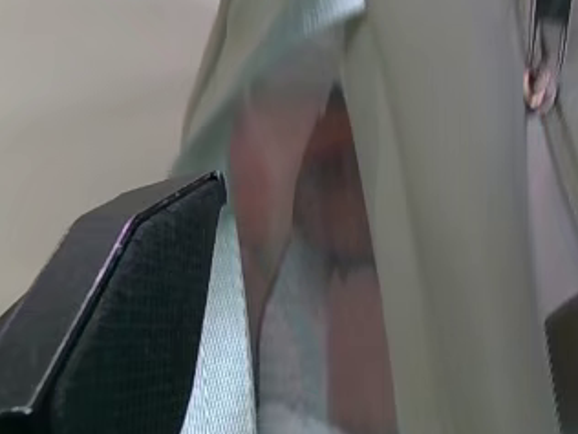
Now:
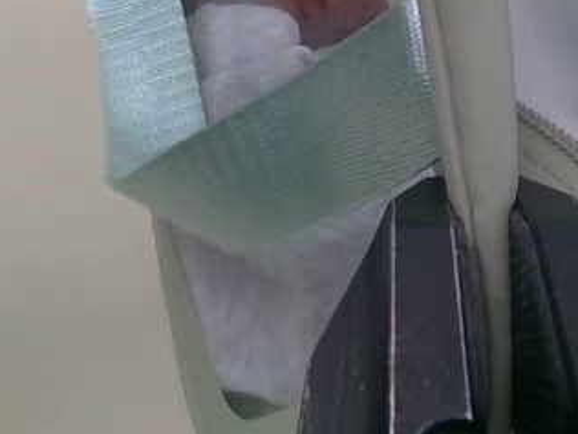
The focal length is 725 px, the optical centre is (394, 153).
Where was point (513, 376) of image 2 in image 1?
on the gripper
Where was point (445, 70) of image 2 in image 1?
moved
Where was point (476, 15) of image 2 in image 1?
moved
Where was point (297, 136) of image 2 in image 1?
out of view
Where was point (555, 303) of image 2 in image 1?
on the gripper
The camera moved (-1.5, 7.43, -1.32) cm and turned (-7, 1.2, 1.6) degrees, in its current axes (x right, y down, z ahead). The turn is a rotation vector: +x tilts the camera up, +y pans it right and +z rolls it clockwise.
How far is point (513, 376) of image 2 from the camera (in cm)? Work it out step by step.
In image 1: it moves with the camera, so can't triangulate
Depth: about 7.4 cm
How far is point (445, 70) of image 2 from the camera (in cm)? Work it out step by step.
In image 1: it moved, so can't triangulate
Depth: about 8.3 cm
